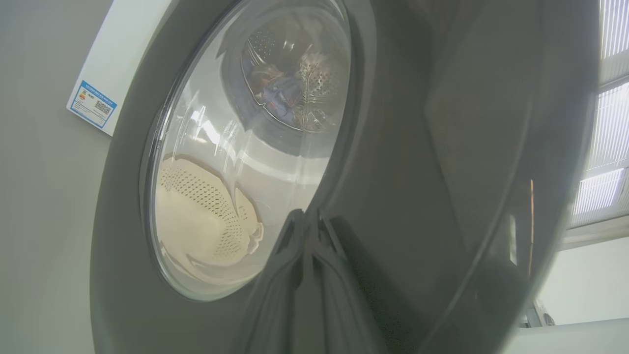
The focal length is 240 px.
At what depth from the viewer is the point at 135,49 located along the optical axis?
382mm

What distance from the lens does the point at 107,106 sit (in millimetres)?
463

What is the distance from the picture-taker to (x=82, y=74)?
41.3 centimetres
